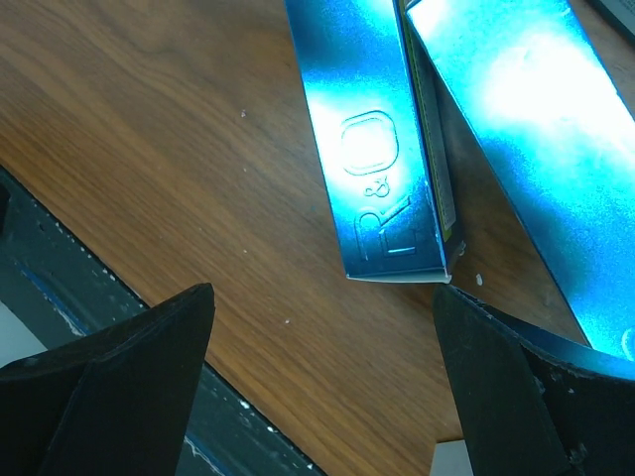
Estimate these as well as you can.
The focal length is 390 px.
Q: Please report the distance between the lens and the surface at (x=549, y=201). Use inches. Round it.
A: 5 inches.
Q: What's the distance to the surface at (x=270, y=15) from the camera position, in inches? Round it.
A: 8 inches.
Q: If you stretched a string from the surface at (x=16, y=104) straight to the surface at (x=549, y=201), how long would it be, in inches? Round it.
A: 14 inches.
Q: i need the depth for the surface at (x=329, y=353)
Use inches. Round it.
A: 9 inches.
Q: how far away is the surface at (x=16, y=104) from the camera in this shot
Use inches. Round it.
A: 11 inches.
